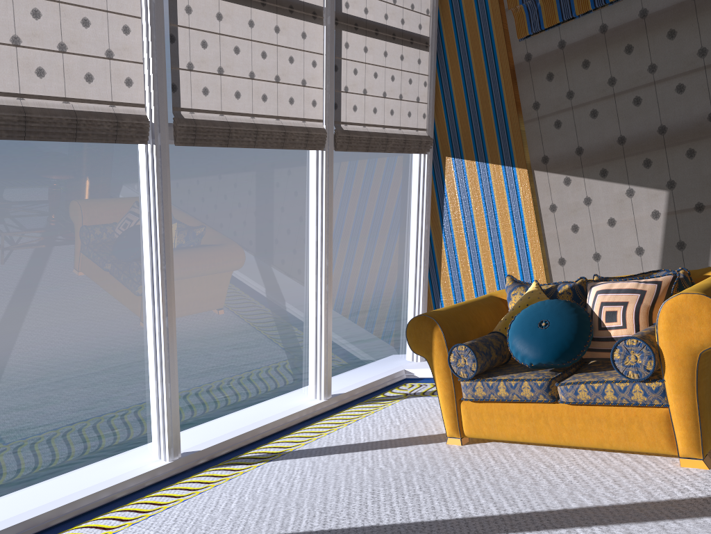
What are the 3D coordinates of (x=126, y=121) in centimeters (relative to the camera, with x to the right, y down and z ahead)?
(-144, -90, 364)

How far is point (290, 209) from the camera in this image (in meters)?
28.9

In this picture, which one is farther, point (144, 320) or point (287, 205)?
point (287, 205)

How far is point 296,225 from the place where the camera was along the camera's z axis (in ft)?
95.3

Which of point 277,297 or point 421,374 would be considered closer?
point 421,374

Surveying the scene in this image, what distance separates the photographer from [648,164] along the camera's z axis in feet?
15.9

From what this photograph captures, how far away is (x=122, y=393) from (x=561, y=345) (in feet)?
80.1

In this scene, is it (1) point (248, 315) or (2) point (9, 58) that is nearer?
(2) point (9, 58)

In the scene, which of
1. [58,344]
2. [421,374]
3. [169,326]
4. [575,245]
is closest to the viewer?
[169,326]

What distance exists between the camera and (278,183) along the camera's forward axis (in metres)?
28.7

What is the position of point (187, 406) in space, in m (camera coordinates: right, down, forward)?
(-7.74, 5.68, 26.35)

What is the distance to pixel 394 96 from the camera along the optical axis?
556 cm

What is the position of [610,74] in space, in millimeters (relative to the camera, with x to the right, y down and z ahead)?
(1939, -1592, 4938)

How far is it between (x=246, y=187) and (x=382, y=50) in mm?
23476

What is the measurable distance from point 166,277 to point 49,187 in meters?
22.8

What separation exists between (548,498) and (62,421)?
80.2ft

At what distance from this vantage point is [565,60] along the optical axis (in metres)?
5.16

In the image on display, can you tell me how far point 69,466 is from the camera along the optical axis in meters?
23.6

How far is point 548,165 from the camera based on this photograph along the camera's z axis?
537 centimetres

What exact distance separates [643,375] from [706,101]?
2641 millimetres

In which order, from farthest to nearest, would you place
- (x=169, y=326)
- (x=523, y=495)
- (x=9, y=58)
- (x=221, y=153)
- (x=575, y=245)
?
1. (x=221, y=153)
2. (x=575, y=245)
3. (x=169, y=326)
4. (x=9, y=58)
5. (x=523, y=495)

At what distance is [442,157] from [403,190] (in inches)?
1010

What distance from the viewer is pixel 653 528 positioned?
93.2 inches
